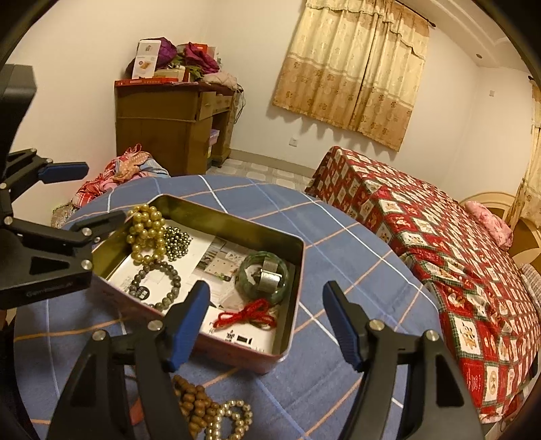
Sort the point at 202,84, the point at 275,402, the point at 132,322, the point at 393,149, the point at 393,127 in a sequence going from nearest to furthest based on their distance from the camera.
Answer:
the point at 275,402 < the point at 132,322 < the point at 202,84 < the point at 393,127 < the point at 393,149

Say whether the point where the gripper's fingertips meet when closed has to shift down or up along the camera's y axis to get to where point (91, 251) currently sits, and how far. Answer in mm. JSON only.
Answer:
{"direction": "up", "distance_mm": 24}

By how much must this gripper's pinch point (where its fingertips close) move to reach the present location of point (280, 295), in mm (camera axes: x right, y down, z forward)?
(17, 32, 83)

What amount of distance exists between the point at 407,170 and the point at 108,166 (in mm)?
3024

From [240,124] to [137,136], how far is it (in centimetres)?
129.9

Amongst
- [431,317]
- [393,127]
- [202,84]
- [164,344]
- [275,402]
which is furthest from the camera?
[393,127]

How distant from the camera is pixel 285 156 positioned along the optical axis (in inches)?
88.59

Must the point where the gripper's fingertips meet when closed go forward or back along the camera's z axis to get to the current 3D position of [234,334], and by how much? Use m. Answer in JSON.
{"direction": "forward", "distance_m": 0.048}

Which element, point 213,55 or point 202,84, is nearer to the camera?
point 202,84

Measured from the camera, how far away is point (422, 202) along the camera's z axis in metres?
0.789

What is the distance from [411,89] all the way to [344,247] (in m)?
2.463

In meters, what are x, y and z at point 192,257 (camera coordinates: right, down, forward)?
(-0.087, 0.033, 0.243)

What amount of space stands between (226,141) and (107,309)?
203.4 cm

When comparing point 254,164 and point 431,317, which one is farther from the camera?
point 254,164

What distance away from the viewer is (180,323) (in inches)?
2.94

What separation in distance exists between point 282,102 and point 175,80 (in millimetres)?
1239

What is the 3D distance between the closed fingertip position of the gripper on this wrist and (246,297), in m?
0.097

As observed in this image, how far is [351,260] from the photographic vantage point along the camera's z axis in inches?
12.02

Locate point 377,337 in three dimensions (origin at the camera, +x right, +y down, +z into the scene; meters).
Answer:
(0.044, 0.042, 0.064)

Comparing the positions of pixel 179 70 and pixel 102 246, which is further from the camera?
pixel 179 70

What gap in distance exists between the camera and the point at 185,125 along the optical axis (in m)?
0.985

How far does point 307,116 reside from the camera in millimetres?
1940

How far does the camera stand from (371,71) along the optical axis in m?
1.452

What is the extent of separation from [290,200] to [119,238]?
1.007ft

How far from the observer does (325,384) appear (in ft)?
0.496

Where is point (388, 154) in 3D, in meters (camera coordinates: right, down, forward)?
(1.488, -0.909, 2.038)

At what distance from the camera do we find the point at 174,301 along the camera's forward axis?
0.189 metres
